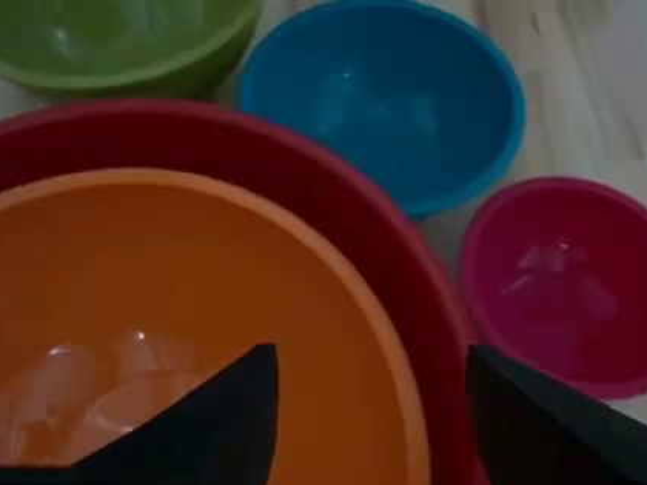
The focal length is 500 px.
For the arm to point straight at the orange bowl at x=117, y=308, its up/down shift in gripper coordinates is 0.040m down.
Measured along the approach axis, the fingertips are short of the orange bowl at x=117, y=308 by 0.120m.
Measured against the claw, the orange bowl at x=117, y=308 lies left.
